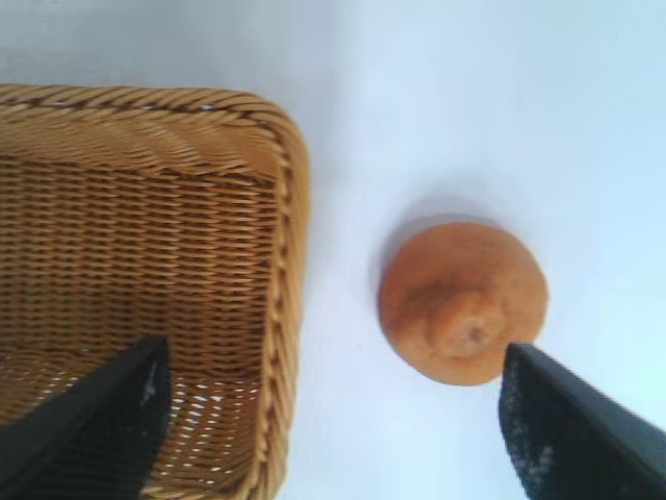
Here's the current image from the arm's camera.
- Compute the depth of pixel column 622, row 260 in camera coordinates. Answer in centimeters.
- 28.3 cm, roughly.
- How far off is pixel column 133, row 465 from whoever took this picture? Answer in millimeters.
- Close to 102 mm.
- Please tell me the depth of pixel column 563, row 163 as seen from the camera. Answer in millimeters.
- 281 mm.
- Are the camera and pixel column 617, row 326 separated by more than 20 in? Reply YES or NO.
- NO
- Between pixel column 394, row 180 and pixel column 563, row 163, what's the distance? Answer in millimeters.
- About 87 mm.
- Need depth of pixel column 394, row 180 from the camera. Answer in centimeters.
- Close to 29.4 cm.
